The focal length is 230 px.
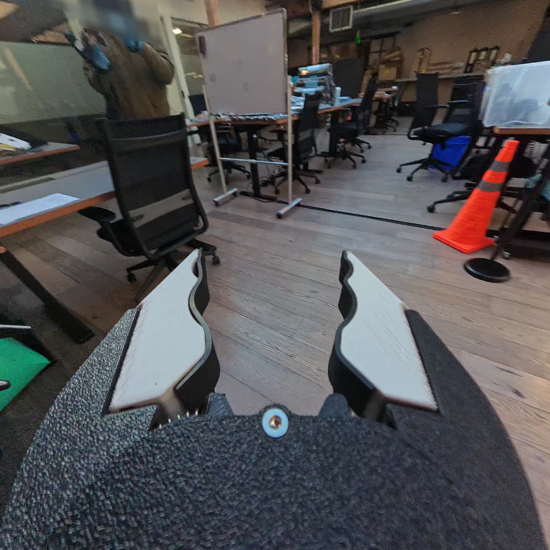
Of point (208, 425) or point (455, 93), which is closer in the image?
point (208, 425)

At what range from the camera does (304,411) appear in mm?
957

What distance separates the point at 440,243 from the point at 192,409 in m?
2.27

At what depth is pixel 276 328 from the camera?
4.277ft

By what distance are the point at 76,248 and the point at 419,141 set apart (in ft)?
19.90

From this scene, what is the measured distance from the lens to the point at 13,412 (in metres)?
1.04

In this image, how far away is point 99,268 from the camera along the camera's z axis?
1.90 metres

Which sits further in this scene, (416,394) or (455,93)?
(455,93)

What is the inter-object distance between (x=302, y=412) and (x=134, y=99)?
2154mm

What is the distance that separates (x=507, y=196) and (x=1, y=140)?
502.9cm

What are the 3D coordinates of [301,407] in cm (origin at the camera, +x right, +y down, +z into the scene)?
(11.0, 55.6, 96.7)

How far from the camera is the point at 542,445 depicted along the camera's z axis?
812 millimetres

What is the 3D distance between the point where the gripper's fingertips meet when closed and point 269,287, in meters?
1.44

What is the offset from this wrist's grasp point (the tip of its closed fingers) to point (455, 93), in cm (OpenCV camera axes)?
(270.1, -269.6, 329.9)

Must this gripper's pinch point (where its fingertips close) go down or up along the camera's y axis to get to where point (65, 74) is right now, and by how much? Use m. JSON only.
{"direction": "up", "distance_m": 3.360}

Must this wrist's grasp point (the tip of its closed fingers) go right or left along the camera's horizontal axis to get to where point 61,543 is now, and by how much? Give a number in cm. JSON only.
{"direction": "left", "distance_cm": 3.4}

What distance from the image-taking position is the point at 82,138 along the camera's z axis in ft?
14.28

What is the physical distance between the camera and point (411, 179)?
3.06 m

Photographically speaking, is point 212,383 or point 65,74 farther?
point 65,74

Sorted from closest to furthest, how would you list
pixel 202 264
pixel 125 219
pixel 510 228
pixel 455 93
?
1. pixel 202 264
2. pixel 125 219
3. pixel 510 228
4. pixel 455 93

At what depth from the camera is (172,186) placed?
1.31 m

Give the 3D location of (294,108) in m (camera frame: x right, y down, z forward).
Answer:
(0.213, -1.808, 2.500)

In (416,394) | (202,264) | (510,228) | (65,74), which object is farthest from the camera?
(65,74)

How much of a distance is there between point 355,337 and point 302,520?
49 millimetres

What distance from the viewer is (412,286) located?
149.0 centimetres

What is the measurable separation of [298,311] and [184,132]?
1.14 metres

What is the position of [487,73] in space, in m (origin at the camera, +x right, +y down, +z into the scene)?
(1.570, -1.488, 1.706)
